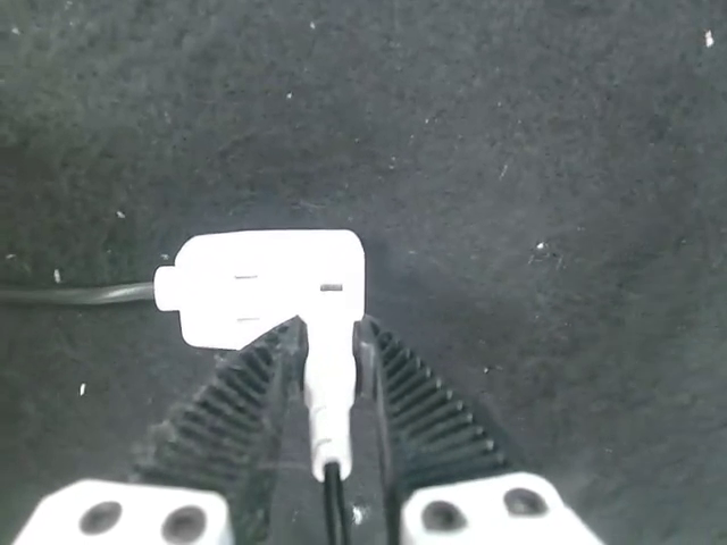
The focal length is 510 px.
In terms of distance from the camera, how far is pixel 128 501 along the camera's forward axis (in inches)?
2.93

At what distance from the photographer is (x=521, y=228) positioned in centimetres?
12.8

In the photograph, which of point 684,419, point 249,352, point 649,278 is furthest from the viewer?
point 684,419

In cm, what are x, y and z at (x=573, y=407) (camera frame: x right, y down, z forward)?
(6.3, 4.2, 15.2)

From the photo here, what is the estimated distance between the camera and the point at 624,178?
4.81 inches

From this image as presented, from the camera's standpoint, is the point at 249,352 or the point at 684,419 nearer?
the point at 249,352

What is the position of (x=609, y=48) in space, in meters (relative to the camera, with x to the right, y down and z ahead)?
(0.053, -0.046, 0.110)

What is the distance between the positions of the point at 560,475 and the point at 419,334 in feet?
0.232

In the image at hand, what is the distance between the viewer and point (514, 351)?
0.473 feet

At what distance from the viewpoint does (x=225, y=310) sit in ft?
0.440

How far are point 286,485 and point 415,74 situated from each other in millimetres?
131

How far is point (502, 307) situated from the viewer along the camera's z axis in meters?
0.138

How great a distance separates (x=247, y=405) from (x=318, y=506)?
9.4 centimetres

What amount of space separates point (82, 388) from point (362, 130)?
0.111 meters

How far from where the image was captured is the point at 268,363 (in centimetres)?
10.8

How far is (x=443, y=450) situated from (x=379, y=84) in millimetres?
76

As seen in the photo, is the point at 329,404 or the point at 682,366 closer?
the point at 329,404

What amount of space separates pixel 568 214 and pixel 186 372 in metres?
0.112

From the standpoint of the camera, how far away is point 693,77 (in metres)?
0.112

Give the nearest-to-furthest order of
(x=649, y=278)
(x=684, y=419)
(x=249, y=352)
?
(x=249, y=352)
(x=649, y=278)
(x=684, y=419)

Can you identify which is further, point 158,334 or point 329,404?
point 158,334

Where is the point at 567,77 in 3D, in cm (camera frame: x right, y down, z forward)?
(4.5, -4.1, 11.2)

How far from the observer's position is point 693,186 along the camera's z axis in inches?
4.84
